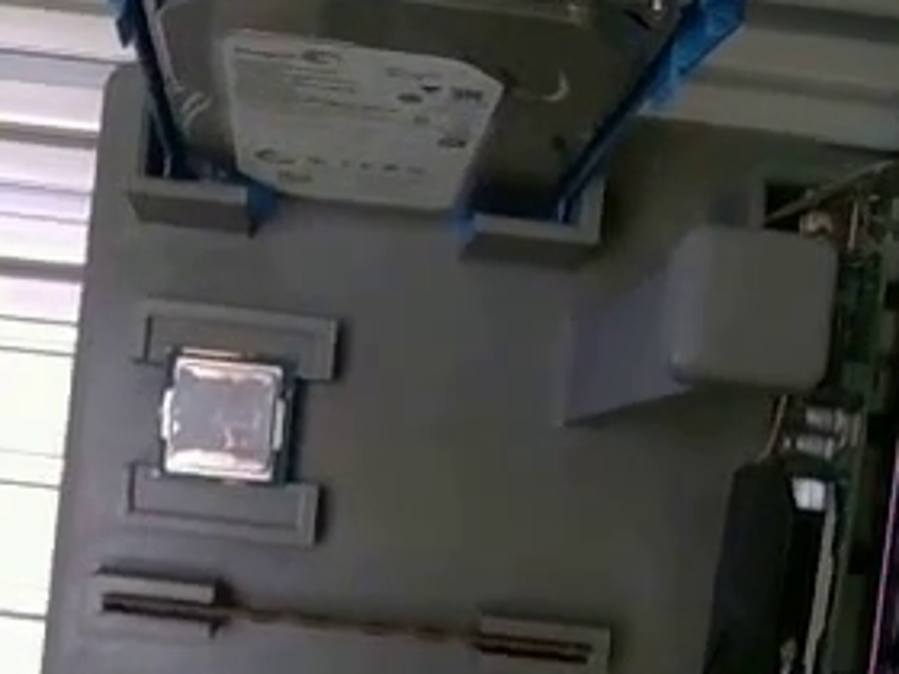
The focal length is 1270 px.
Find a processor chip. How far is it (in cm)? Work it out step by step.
Location: (226, 402)
Endpoints: (161, 410), (288, 426)
Span in the image = sqrt((288 - 161)**2 + (426 - 410)**2) = 128 px
True span ~ 3.6 cm
Distance from the camera = focal length * true span / span in the image = 1270 * 3.6 / 128 = 35.7 cm
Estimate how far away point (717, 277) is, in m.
0.233
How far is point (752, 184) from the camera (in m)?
0.334
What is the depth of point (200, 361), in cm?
35.7
